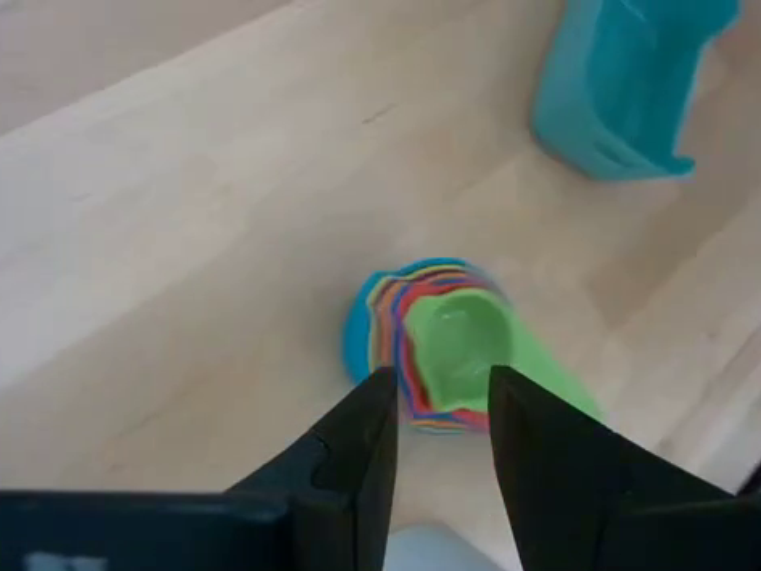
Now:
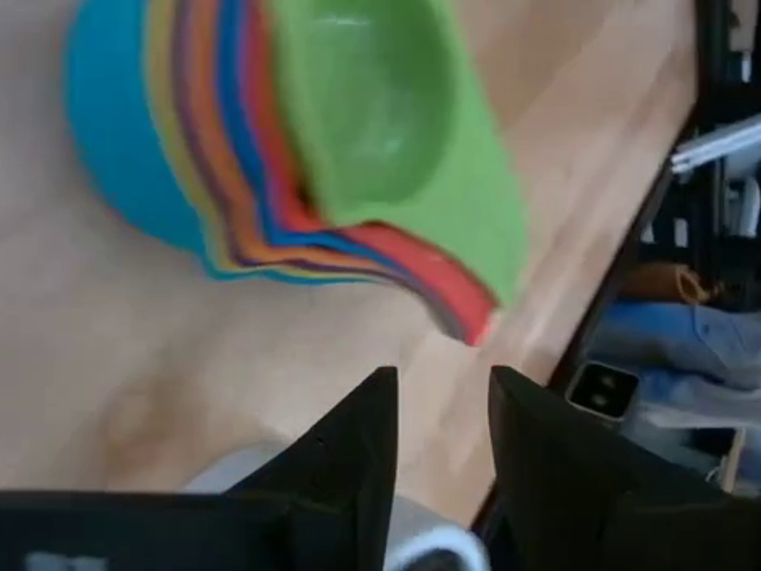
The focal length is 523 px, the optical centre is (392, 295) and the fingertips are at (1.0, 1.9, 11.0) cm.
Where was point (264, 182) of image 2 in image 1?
[409, 390]
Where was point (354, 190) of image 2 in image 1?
[453, 394]
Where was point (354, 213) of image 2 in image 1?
[451, 405]
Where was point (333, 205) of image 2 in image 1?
[433, 405]
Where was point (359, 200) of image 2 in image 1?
[455, 398]
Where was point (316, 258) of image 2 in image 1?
[436, 424]
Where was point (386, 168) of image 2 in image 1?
[472, 382]
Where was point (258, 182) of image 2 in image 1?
[406, 390]
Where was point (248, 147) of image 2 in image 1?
[401, 374]
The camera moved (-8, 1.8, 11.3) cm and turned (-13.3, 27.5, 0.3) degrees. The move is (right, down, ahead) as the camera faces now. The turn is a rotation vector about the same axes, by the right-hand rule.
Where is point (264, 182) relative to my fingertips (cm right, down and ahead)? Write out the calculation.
In image 1: (409, 390)
Lens distortion: small
Corrected for the turn = (409, 390) rotated by (13.3, -27.5, -0.3) degrees = (142, 269)
Shift in x = 142 - 264 = -122 px
Pixels from centre = 142 - 392 = -250 px
Depth = (focal length * move right - pixels from centre * move ahead) / shift = (523 * (-8) - (-250) * 11.3) / (-122) = (-4184 - (-2825)) / (-122) = -1359 / (-122) = 11.1 cm
Right of the camera = (x - centre x) * depth / focal length = (264 - 392) * 11.1 / 523 = -2.7 cm
Down from the camera = (y - centre y) * depth / focal length = (182 - 295) * 11.1 / 523 = -2.4 cm
Offset = (right, down, depth) - fingertips = (-2.7, -2.4, 11.1) - (1.0, 1.9, 11.0) = (-3.7, -4.3, 0.1) cm
Is that point where the fingertips would close? no
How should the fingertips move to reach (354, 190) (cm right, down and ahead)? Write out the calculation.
In image 1: (453, 394)
Lens distortion: small
Corrected for the turn = (453, 394) rotated by (13.3, -27.5, -0.3) degrees = (193, 272)
Shift in x = 193 - 354 = -161 px
Pixels from centre = 193 - 392 = -199 px
Depth = (focal length * move right - pixels from centre * move ahead) / shift = (523 * (-8) - (-199) * 11.3) / (-161) = (-4184 - (-2248.7)) / (-161) = -1935.3 / (-161) = 12.0 cm
Right of the camera = (x - centre x) * depth / focal length = (354 - 392) * 12.0 / 523 = -0.9 cm
Down from the camera = (y - centre y) * depth / focal length = (190 - 295) * 12.0 / 523 = -2.4 cm
Offset = (right, down, depth) - fingertips = (-0.9, -2.4, 12.0) - (1.0, 1.9, 11.0) = (-1.9, -4.3, 1.0) cm
Is that point where the fingertips would close? no
